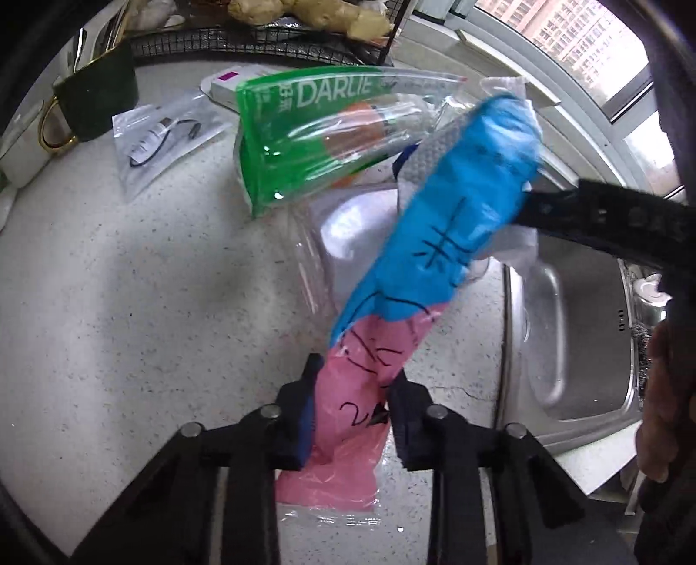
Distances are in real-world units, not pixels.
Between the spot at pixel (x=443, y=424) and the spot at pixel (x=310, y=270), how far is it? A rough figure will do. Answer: 4 inches.
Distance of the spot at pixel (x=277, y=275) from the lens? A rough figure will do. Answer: 6 inches.
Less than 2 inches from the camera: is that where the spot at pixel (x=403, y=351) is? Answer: No.
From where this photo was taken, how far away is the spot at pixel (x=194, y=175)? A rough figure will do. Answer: 6 inches.
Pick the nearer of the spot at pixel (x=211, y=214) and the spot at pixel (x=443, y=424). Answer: The spot at pixel (x=443, y=424).
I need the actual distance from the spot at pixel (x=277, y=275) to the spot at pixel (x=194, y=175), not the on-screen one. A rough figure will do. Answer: 4 inches.
